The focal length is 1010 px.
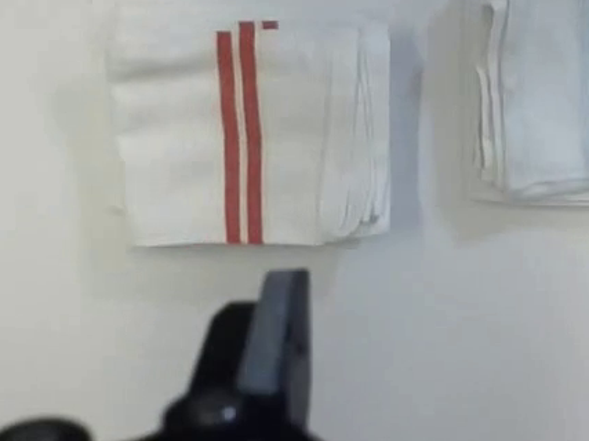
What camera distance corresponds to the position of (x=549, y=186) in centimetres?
66.8

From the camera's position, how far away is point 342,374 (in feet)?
2.513

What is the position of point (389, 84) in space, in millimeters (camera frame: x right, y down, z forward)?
(66, -93, 688)

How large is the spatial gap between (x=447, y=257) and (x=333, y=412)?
0.502 ft

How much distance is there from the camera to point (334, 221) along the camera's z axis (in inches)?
26.40

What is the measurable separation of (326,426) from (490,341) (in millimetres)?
143

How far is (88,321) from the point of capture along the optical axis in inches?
29.97

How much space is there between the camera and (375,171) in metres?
0.664

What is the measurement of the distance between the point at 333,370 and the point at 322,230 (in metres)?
0.140

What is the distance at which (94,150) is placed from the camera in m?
0.718

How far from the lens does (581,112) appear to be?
65.4 cm

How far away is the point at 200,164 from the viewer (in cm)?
68.4

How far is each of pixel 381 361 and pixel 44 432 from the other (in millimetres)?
661

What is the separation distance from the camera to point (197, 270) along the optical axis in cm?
74.4

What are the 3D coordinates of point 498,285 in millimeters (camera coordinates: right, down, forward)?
(151, 48, 737)

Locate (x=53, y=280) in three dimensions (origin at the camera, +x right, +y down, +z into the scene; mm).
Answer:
(-172, 43, 751)
